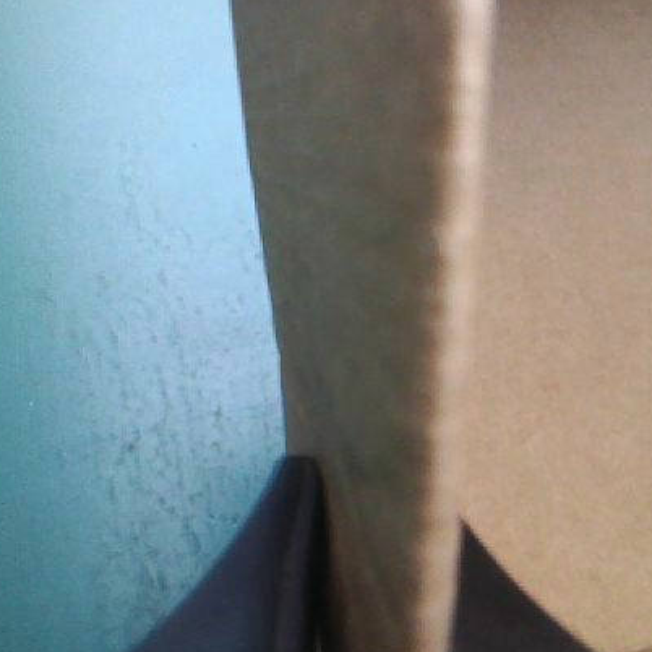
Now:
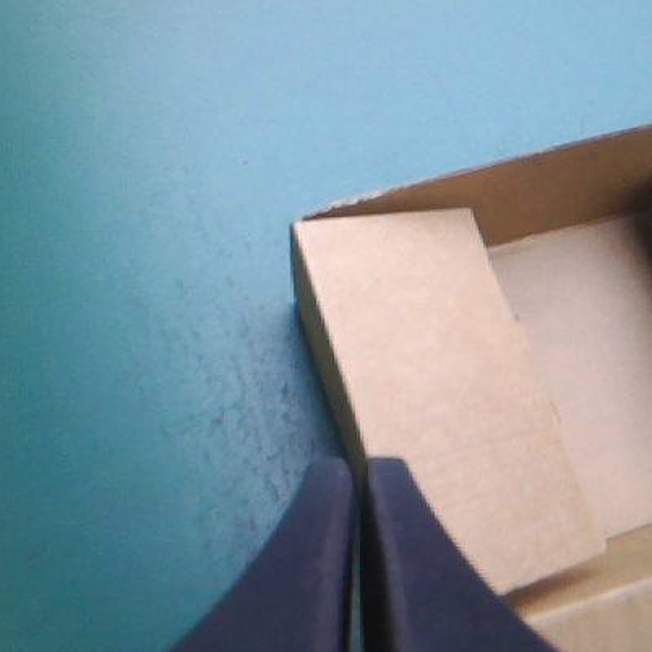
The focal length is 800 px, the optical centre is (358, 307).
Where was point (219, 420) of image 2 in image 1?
[133, 446]
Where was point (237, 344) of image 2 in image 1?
[164, 353]
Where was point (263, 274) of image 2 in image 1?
[203, 274]
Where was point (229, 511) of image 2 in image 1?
[134, 560]
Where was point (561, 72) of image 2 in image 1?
hidden
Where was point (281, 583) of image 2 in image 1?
on the gripper
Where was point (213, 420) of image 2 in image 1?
[125, 444]
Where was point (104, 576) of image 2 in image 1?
out of view
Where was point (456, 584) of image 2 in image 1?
on the gripper
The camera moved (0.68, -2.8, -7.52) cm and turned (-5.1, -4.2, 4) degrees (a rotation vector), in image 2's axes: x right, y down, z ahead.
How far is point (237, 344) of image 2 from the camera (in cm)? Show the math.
Same point in image 1: (164, 353)
Lens distortion: small
Without the rotation = (164, 353) rotated by (5.1, 4.2, -4) degrees = (227, 293)
Disparity in y = 293 - 344 = -51 px
Pixels from centre = 293 - 307 = -14 px
Depth = (focal length * move down - pixels from centre * move ahead) / disparity = (800 * (-2.8) - (-14) * (-7.52)) / (-51) = (-2240 - 105.28) / (-51) = -2345.28 / (-51) = 46.0 cm
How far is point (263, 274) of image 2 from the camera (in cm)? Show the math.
Same point in image 1: (203, 274)
Lens distortion: small
Without the rotation = (203, 274) rotated by (5.1, 4.2, -4) degrees = (258, 212)
Disparity in y = 212 - 274 = -62 px
Pixels from centre = 212 - 307 = -95 px
Depth = (focal length * move down - pixels from centre * move ahead) / disparity = (800 * (-2.8) - (-95) * (-7.52)) / (-62) = (-2240 - 714.4) / (-62) = -2954.4 / (-62) = 47.7 cm
